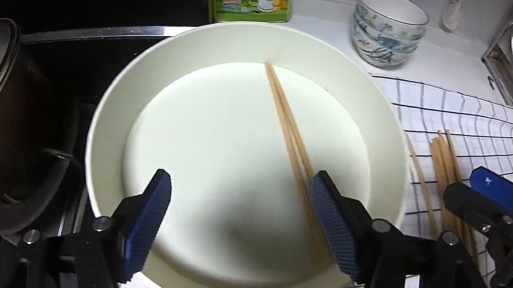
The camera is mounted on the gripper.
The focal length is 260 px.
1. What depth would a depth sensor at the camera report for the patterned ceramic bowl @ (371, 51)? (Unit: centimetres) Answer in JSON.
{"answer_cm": 34}
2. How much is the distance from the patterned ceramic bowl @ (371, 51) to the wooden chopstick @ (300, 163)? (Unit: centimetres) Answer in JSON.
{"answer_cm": 21}
